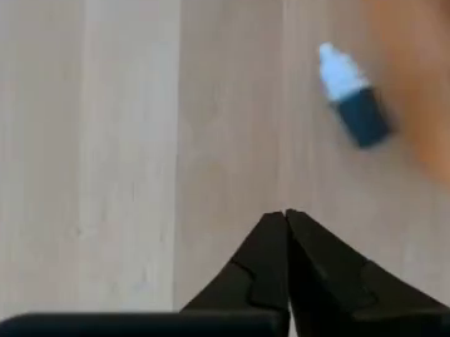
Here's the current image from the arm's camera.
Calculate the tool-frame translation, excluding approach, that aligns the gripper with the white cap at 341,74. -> right by 3.5 cm, up by 2.5 cm
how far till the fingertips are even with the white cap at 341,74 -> 9.2 cm
